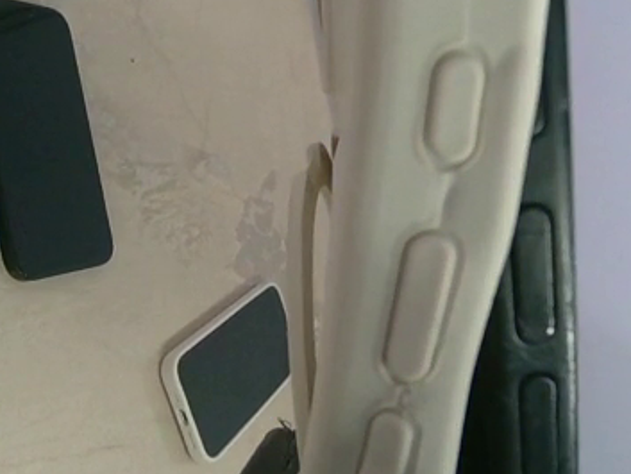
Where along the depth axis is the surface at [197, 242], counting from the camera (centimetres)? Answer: about 49.0 centimetres
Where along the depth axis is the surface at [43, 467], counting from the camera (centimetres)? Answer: about 34.3 centimetres
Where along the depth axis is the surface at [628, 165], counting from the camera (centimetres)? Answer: about 70.3 centimetres
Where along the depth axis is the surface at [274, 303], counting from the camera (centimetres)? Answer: about 54.6 centimetres
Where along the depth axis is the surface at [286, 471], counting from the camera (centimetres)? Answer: about 7.8 centimetres
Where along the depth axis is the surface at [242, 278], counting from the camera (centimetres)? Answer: about 53.1 centimetres
